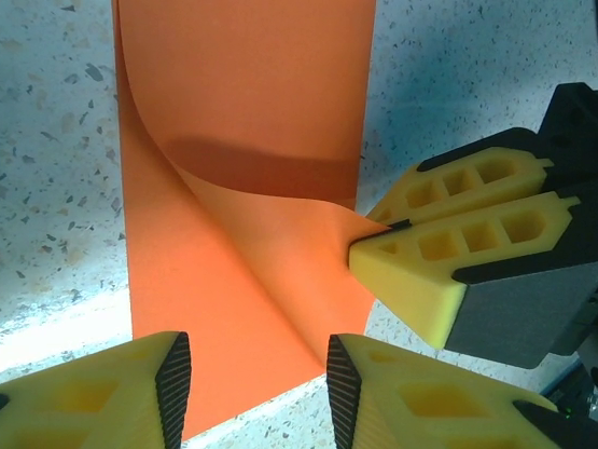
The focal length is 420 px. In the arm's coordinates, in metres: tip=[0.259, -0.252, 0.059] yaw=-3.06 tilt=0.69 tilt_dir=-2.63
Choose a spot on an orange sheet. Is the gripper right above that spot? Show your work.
Orange sheet: pixel (245, 36)
Spot straight below the gripper: (165, 281)
Error right in the image ≈ 0.029 m
Error up in the image ≈ 0.076 m
Image right, in the arm's axes = (cos(yaw), sin(yaw)) = (cos(-3.06), sin(-3.06)) = (-0.997, -0.082)
Image up, in the arm's axes = (-sin(yaw), cos(yaw)) = (0.082, -0.997)
Move = error right * image right + error up * image up = 0.029 * (-0.997, -0.082) + 0.076 * (0.082, -0.997) = (-0.023, -0.078) m
Goal = tip + move = (0.259, -0.252) + (-0.023, -0.078) = (0.236, -0.330) m
Distance to move = sqrt((-0.023)^2 + (-0.078)^2) = 0.081 m
Lined up (within 0.02 m)? 0.081 >= 0.02, so no
